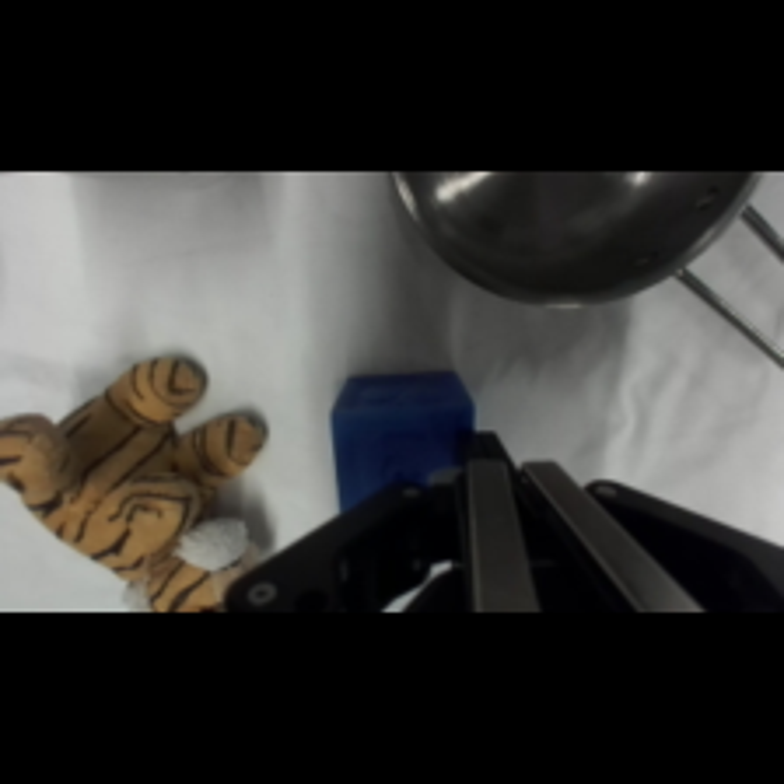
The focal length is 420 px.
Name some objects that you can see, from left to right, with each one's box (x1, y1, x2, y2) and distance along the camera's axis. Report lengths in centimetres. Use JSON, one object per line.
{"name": "tiger plush toy", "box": [0, 357, 266, 612], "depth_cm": 18.0}
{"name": "blue block", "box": [332, 374, 476, 511], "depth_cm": 16.7}
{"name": "metal pan", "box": [392, 172, 784, 368], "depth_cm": 19.5}

